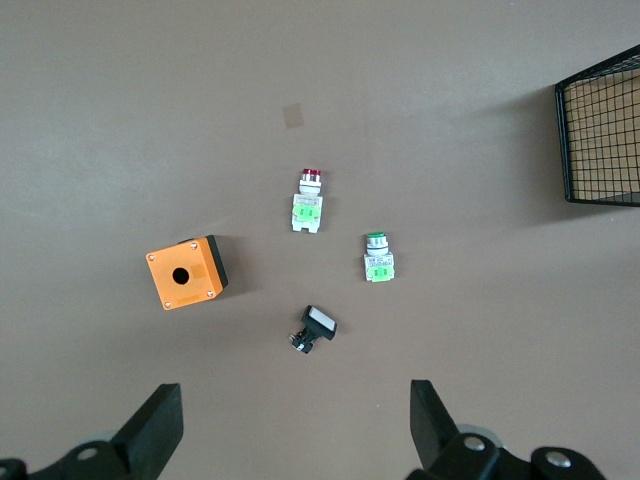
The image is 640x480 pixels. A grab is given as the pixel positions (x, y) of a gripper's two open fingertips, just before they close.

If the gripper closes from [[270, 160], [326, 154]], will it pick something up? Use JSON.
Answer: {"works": false, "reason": "misses"}

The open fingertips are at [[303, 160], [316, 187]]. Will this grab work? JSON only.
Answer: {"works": false, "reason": "finger_hits_object"}

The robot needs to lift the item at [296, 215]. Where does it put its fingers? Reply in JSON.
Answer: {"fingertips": [[287, 198], [329, 201]]}

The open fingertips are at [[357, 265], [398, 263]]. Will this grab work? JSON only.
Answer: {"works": true}

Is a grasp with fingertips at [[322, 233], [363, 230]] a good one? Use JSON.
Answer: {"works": false, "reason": "misses"}

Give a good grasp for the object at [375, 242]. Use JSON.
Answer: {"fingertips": [[356, 257], [397, 252]]}

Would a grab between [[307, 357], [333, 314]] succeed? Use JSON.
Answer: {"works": true}

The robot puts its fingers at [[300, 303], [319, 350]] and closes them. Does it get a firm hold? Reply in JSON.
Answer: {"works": true}

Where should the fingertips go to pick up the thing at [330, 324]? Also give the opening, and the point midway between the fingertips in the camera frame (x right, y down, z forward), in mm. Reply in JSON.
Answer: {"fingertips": [[290, 316], [337, 342]], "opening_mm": 77, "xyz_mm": [-13, 120, 547]}

